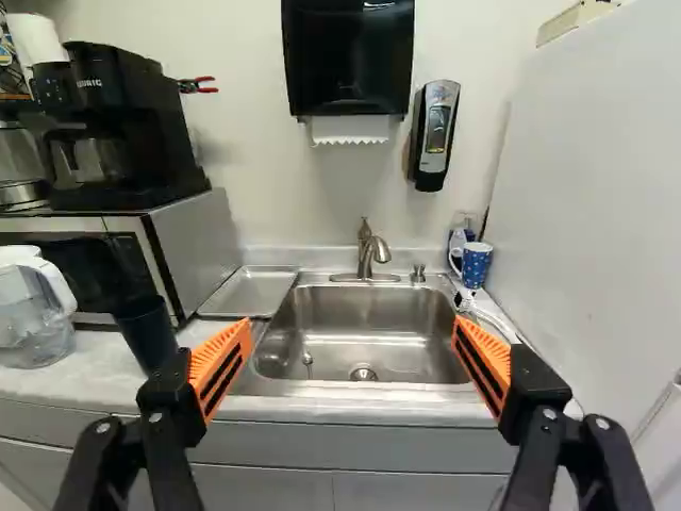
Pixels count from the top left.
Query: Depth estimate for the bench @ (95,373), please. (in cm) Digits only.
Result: 52.1
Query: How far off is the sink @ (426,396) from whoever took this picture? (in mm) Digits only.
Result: 471
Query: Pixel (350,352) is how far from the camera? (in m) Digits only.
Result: 0.826
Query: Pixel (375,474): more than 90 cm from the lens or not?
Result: No
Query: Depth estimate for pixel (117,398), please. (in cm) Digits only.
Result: 47.3
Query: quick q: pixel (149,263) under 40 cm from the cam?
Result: No
